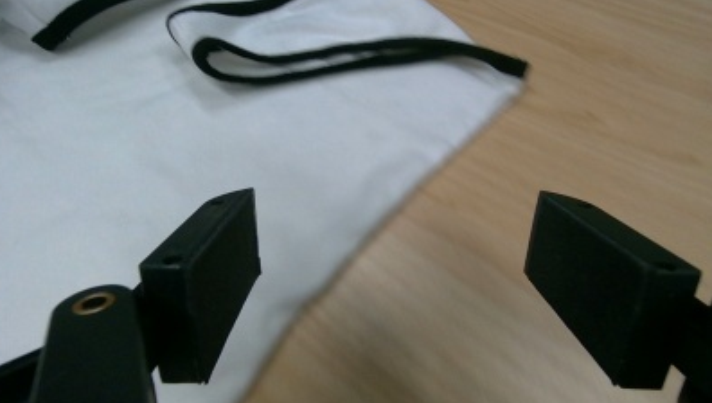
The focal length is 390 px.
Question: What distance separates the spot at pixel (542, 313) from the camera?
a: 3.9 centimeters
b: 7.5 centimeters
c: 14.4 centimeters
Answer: c: 14.4 centimeters

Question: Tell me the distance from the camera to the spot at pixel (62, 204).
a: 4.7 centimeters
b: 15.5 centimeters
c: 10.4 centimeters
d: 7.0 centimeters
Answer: b: 15.5 centimeters

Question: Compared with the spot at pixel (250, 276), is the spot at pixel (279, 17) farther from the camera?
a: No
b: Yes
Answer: b: Yes

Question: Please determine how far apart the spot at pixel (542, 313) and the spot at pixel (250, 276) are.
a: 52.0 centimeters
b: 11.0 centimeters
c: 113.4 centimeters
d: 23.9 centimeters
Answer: b: 11.0 centimeters

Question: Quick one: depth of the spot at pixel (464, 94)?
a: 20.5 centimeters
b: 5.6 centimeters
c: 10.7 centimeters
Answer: a: 20.5 centimeters

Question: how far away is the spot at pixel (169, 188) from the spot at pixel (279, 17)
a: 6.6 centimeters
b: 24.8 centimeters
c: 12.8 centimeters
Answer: c: 12.8 centimeters

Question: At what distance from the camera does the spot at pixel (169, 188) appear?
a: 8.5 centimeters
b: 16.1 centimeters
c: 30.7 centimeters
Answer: b: 16.1 centimeters

